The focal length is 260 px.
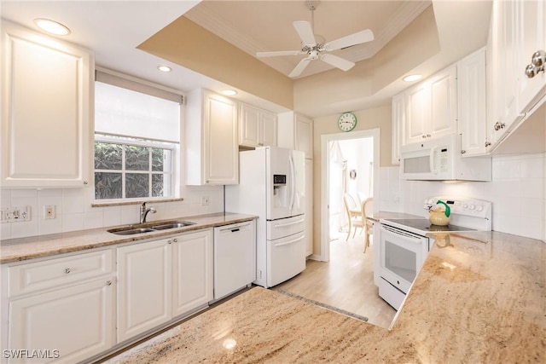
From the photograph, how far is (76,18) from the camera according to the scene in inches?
65.7

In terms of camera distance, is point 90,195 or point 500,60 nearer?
point 500,60

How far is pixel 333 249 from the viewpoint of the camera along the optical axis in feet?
16.2

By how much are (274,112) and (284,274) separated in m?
2.33

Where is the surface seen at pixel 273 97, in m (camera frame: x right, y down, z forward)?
(0.01, -1.14, 3.46)

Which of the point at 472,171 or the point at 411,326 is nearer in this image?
the point at 411,326

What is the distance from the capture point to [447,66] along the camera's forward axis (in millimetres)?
2355

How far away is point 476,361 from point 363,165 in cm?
714

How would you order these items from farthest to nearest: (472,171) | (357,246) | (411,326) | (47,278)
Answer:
1. (357,246)
2. (472,171)
3. (47,278)
4. (411,326)

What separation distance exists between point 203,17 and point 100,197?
2.02 m

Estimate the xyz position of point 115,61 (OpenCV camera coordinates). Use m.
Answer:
(-1.40, -1.07, 2.27)

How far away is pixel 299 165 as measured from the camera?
354 centimetres

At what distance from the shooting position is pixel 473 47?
6.63 ft

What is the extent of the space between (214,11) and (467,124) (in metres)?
2.53

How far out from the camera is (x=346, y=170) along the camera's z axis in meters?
7.30

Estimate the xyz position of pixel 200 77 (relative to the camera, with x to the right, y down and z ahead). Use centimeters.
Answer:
(-74, -107, 261)

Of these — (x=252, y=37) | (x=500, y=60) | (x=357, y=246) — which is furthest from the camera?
(x=357, y=246)

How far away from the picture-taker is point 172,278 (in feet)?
7.56

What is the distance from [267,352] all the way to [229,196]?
2.96m

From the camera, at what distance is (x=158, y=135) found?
2854 millimetres

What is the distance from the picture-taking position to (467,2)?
5.03 ft

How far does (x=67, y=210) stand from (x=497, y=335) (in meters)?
2.77

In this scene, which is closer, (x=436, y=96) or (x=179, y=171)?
(x=436, y=96)
